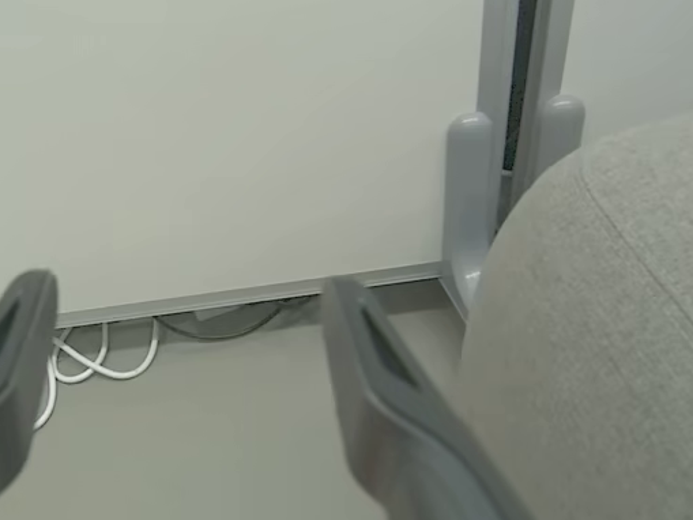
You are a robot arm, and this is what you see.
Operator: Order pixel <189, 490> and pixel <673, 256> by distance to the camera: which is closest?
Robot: pixel <673, 256>
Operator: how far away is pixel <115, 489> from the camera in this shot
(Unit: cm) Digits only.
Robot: 59
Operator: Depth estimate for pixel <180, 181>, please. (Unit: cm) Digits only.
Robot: 61
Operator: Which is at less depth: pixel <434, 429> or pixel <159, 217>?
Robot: pixel <434, 429>
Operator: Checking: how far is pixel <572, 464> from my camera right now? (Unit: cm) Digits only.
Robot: 30
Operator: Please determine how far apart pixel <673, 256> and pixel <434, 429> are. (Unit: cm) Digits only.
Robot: 25
